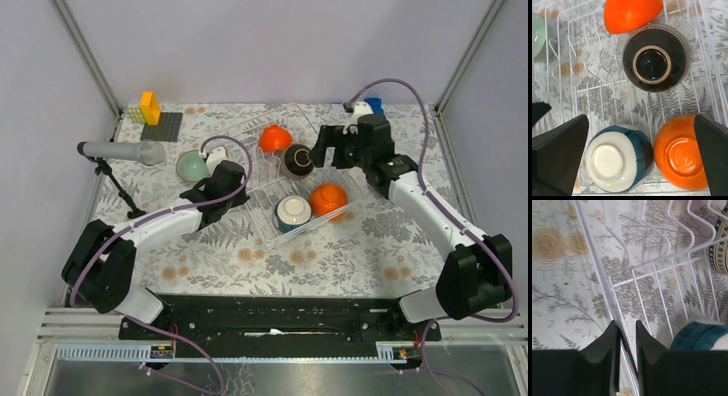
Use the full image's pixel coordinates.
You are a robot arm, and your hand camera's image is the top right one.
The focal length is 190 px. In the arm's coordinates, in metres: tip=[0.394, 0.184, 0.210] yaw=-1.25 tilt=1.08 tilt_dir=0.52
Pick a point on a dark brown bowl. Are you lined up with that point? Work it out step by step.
Dark brown bowl: pixel (655, 59)
Where the gripper would land if lowered straight down: (674, 121)
Error right in the image: about -0.014 m
Error up in the image: about 0.086 m
Image right, in the arm's axes = (cos(yaw), sin(yaw)) = (cos(-1.25), sin(-1.25)) = (0.315, -0.949)
Image up, in the arm's axes = (-sin(yaw), cos(yaw)) = (0.949, 0.315)
Move = error right * image right + error up * image up = -0.014 * (0.315, -0.949) + 0.086 * (0.949, 0.315) = (0.077, 0.040) m
New position = tip + move = (0.394, 0.184) + (0.077, 0.040) = (0.471, 0.224) m
Distance to move = sqrt(0.077^2 + 0.040^2) = 0.087 m
Lined up (within 0.02 m)? 0.087 >= 0.02, so no
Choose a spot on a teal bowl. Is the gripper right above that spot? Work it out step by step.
Teal bowl: pixel (618, 157)
Where the gripper would land if lowered straight down: (674, 121)
Error right in the image: about -0.079 m
Error up in the image: about -0.051 m
Image right, in the arm's axes = (cos(yaw), sin(yaw)) = (cos(-1.25), sin(-1.25)) = (0.315, -0.949)
Image up, in the arm's axes = (-sin(yaw), cos(yaw)) = (0.949, 0.315)
Move = error right * image right + error up * image up = -0.079 * (0.315, -0.949) + (-0.051) * (0.949, 0.315) = (-0.073, 0.059) m
New position = tip + move = (0.394, 0.184) + (-0.073, 0.059) = (0.321, 0.243) m
Distance to move = sqrt((-0.073)^2 + 0.059^2) = 0.094 m
Lined up (within 0.02 m)? 0.094 >= 0.02, so no
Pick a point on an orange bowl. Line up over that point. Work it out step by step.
Orange bowl: pixel (679, 151)
Where the gripper would land if lowered straight down: (674, 121)
Error right in the image: about 0.009 m
Error up in the image: about -0.040 m
Image right, in the arm's axes = (cos(yaw), sin(yaw)) = (cos(-1.25), sin(-1.25)) = (0.315, -0.949)
Image up, in the arm's axes = (-sin(yaw), cos(yaw)) = (0.949, 0.315)
Move = error right * image right + error up * image up = 0.009 * (0.315, -0.949) + (-0.040) * (0.949, 0.315) = (-0.035, -0.021) m
New position = tip + move = (0.394, 0.184) + (-0.035, -0.021) = (0.359, 0.163) m
Distance to move = sqrt((-0.035)^2 + (-0.021)^2) = 0.041 m
Lined up already (within 0.02 m)? 0.041 >= 0.02, so no
